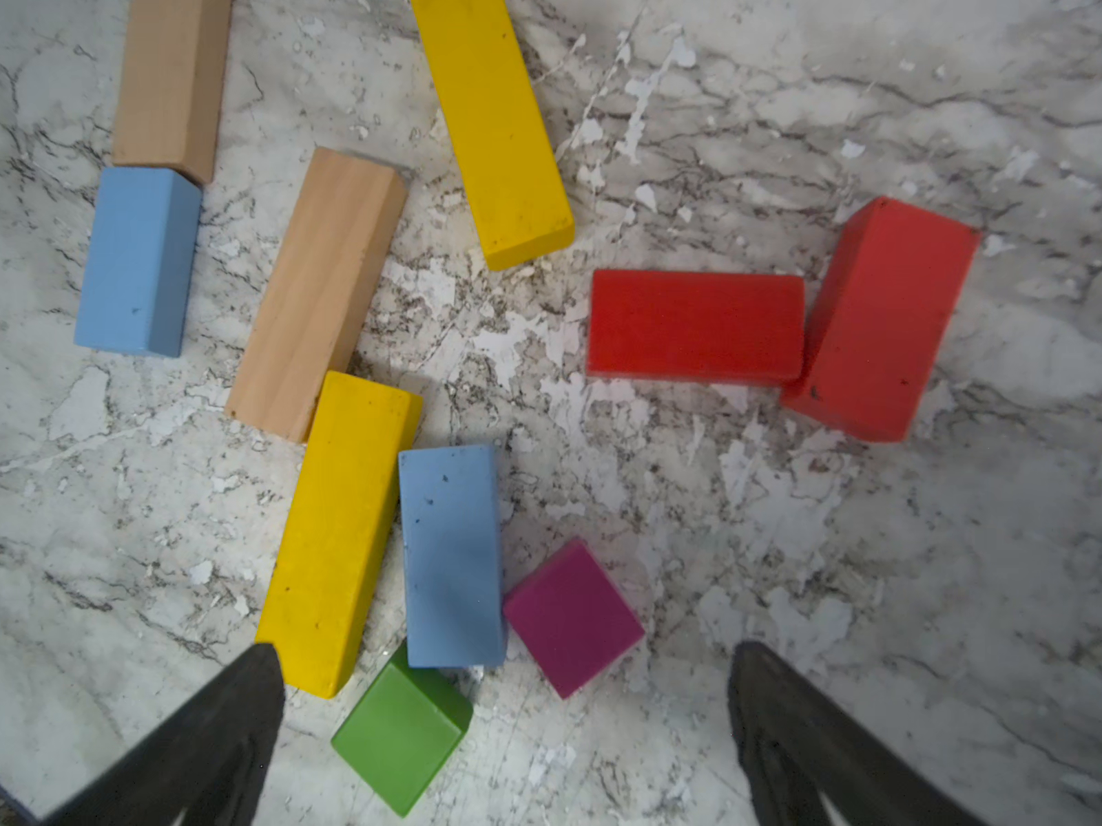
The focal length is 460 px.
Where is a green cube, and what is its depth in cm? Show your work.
Position in the image: (401, 734)
Opposite edges: (360, 699), (445, 761)
Size in pixels = sqrt((445 - 360)^2 + (761 - 699)^2) = 105 px
Physical size ≈ 3.0 cm
Depth = focal length * physical size / size in pixels = 460 * 3.0 / 105 = 13.1 cm
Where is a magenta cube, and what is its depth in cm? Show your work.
Position in the image: (574, 614)
Opposite edges: (527, 648), (615, 585)
Size in pixels = sqrt((615 - 527)^2 + (648 - 585)^2) = 108 px
Physical size ≈ 3.1 cm
Depth = focal length * physical size / size in pixels = 460 * 3.1 / 108 = 13.2 cm
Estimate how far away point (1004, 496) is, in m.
0.137
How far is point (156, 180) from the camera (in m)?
0.162
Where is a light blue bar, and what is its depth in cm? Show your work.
Position in the image: (136, 259)
Opposite edges: (125, 355), (155, 166)
Size in pixels = sqrt((155 - 125)^2 + (355 - 166)^2) = 191 px
Physical size ≈ 6.3 cm
Depth = focal length * physical size / size in pixels = 460 * 6.3 / 191 = 15.2 cm
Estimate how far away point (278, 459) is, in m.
0.164
